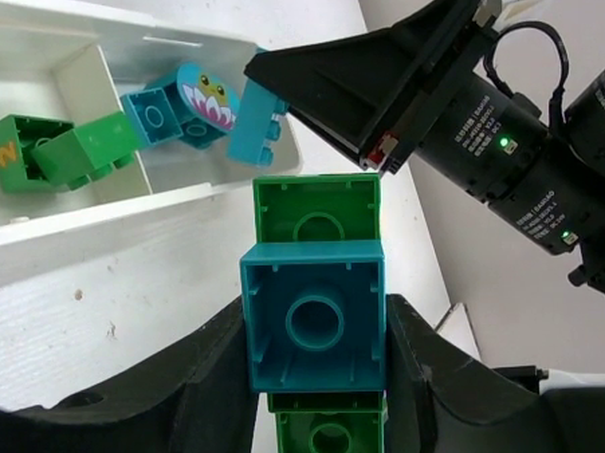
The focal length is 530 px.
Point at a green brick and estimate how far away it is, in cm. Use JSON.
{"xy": [299, 208], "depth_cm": 13.7}
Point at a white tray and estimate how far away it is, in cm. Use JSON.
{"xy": [4, 51], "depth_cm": 23.7}
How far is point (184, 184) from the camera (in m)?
0.352
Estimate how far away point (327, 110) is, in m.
0.279
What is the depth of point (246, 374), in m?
0.114
